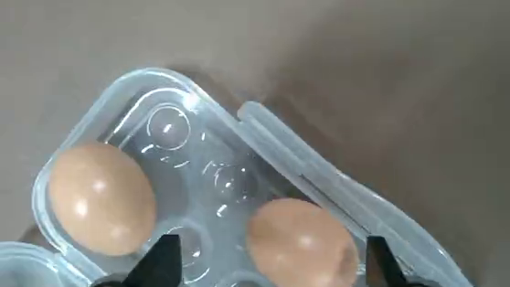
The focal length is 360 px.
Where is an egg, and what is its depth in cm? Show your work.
Location: (100, 192)
Edges: (76, 146), (129, 253)
Span in the image = √((129 - 76)² + (253 - 146)²) = 119 px
Actual span ≈ 5.6 cm
Depth = focal length × actual span / span in the image = 360 × 5.6 / 119 = 16.9 cm
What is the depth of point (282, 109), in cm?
19.2
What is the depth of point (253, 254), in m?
0.172
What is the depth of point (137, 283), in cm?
10.8
